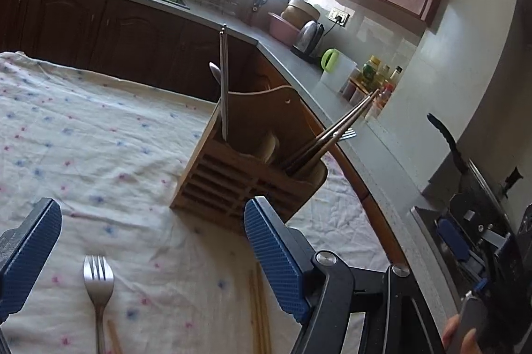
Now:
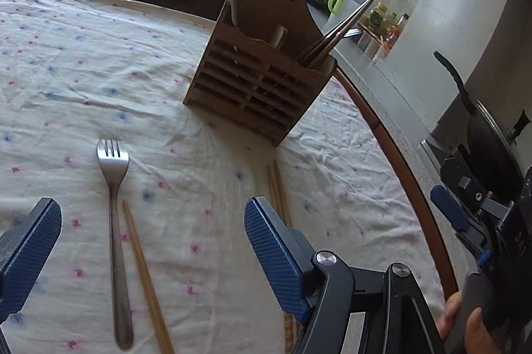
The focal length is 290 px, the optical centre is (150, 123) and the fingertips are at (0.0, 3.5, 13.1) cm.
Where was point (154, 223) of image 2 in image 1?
[137, 339]
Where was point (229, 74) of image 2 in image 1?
[216, 185]
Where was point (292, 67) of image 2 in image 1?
[281, 180]
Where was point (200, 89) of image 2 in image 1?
[187, 197]
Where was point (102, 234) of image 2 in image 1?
[90, 351]
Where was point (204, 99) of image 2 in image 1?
[191, 205]
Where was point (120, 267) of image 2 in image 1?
out of view
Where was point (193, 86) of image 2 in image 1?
[180, 194]
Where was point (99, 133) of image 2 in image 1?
[85, 249]
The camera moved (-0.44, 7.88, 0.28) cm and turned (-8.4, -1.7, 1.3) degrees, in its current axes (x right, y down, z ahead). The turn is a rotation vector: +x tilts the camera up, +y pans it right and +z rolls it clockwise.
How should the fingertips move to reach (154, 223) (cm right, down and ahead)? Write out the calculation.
Same point in image 1: (137, 339)
Lens distortion: too large to triangulate
Estimated depth: about 22.8 cm
Right of the camera: about 0.4 cm
Down from the camera: about 8.2 cm
From the fingertips = (right, down, depth) - fingertips = (0.4, 8.2, 22.8) - (0.0, 3.5, 13.1) = (0.4, 4.7, 9.7) cm
Would closing now pinch that exact spot? no
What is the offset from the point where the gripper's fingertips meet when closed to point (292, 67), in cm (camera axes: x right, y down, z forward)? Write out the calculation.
Same point in image 1: (281, 180)
Lens distortion: too large to triangulate
Estimated depth: about 28.9 cm
Right of the camera: about 15.8 cm
Down from the camera: about -6.2 cm
From the fingertips = (right, down, depth) - fingertips = (15.8, -6.2, 28.9) - (0.0, 3.5, 13.1) = (15.8, -9.7, 15.8) cm
Would closing now pinch that exact spot? no
